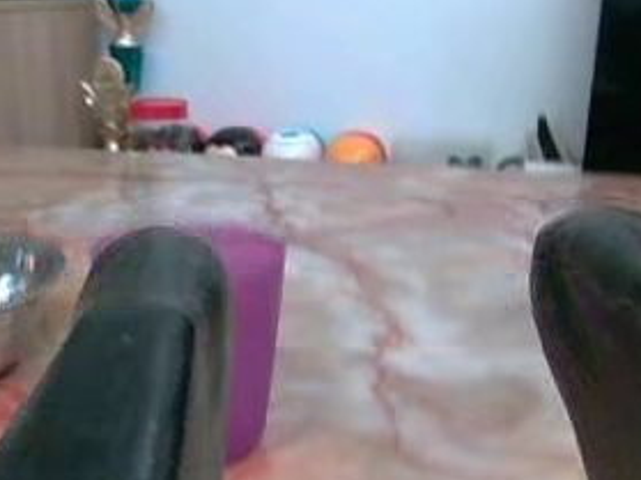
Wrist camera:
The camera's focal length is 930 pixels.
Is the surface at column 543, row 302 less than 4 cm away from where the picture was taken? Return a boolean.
false

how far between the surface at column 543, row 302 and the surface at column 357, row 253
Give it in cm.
56.1 cm

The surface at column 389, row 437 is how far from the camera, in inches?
15.2 in

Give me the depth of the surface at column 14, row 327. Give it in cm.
41.0 cm

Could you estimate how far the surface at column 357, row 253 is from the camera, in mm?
662 mm

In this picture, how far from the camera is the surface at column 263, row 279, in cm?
33.1 cm

